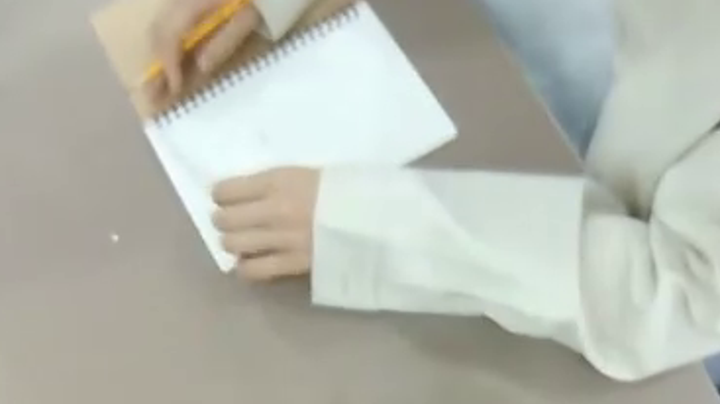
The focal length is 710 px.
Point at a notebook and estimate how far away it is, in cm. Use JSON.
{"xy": [332, 95], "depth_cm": 54.3}
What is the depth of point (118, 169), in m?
0.540
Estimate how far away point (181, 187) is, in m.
0.534
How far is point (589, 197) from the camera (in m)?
0.491
